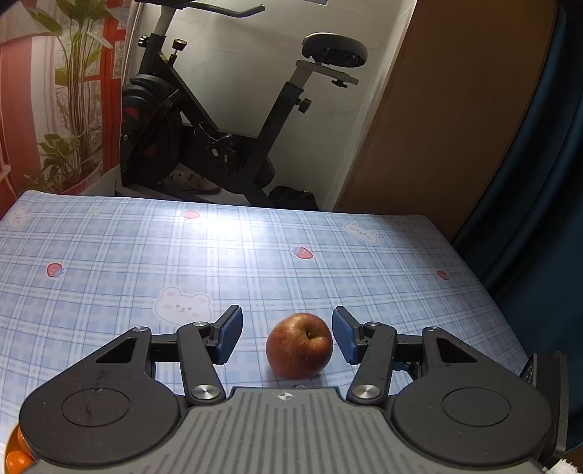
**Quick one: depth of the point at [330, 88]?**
Roughly 37.7 inches from the viewpoint.

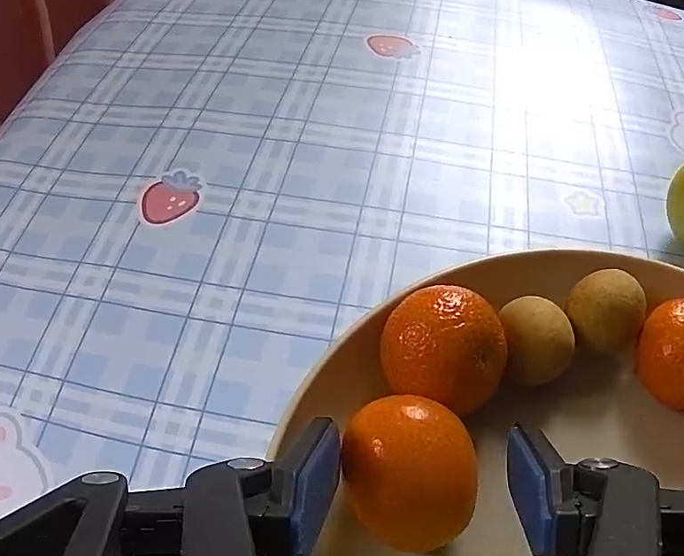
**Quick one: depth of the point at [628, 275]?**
Roughly 8.0 inches from the viewpoint.

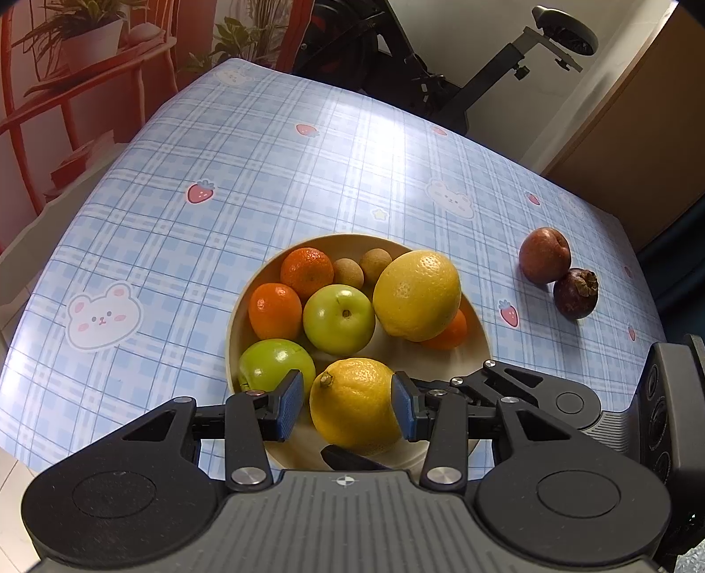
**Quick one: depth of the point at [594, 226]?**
Roughly 19.8 inches from the viewpoint.

